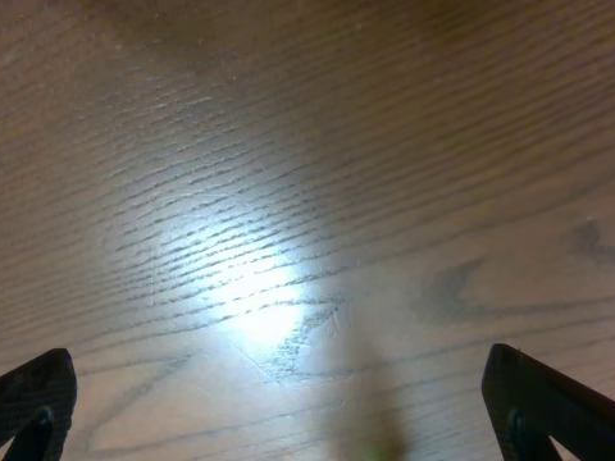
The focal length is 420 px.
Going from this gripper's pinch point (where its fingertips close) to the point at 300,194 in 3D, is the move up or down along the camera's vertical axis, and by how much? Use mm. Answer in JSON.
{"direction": "up", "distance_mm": 51}

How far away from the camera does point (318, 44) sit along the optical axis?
166 millimetres

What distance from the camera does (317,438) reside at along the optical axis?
258 millimetres

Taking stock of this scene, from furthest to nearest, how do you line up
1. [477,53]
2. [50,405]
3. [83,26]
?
[477,53] > [83,26] > [50,405]

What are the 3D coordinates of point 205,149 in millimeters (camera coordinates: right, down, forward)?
(-44, -35, 177)

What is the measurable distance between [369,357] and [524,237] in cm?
10.2

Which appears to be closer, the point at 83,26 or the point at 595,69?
the point at 83,26

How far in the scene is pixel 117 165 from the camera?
176 mm

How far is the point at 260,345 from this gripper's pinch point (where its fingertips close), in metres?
0.133

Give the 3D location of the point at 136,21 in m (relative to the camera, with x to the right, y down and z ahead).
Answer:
(-0.066, -0.081, 0.154)

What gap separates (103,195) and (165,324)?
0.244ft

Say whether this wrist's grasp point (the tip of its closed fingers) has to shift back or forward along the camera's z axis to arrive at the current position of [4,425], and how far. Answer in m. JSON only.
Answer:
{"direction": "back", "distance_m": 0.027}

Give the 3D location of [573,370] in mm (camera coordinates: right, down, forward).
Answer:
(157, 83, 257)

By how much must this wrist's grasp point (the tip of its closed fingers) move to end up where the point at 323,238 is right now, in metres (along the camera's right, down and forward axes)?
(0.015, -0.030, 0.107)

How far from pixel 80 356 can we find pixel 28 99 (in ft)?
0.438

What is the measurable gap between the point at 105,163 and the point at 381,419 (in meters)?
0.213

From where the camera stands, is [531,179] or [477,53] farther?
[531,179]

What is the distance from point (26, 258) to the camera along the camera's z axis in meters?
0.188

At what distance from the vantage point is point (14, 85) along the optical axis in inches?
6.20

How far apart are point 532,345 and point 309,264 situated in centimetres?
14.0

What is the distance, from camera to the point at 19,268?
0.190m

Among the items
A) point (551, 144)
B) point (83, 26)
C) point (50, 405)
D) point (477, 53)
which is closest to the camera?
point (50, 405)

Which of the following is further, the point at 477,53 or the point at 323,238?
the point at 323,238

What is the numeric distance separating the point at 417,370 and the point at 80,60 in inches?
9.02

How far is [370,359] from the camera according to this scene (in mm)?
236

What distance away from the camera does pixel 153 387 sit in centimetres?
22.8

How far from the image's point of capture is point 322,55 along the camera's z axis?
0.168 metres
